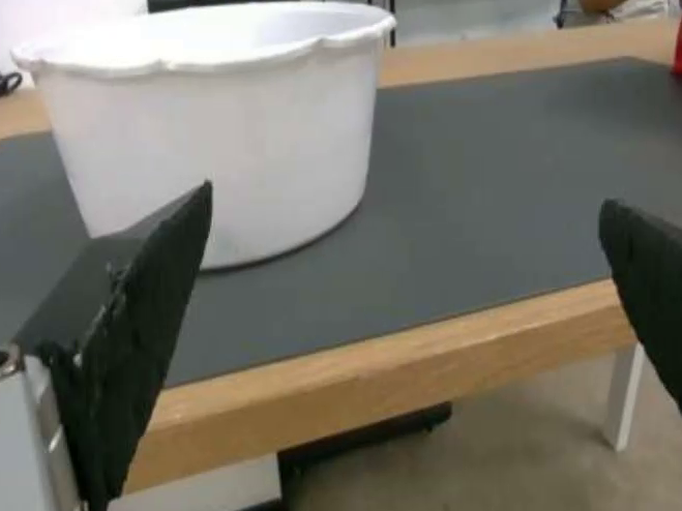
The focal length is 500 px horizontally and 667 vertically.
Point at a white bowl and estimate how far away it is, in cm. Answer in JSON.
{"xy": [249, 97], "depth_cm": 26.2}
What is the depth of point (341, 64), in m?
0.290
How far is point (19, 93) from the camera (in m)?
0.725
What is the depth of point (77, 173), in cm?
29.3
